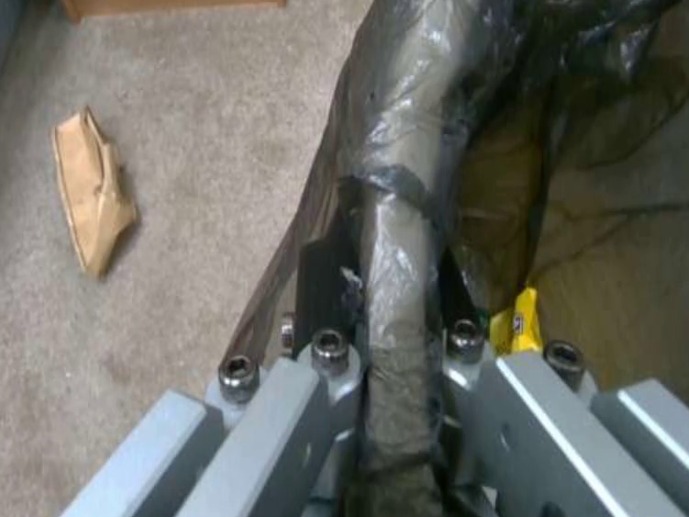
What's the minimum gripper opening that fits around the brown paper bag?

about 8 cm

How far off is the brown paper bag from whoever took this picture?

about 57 cm

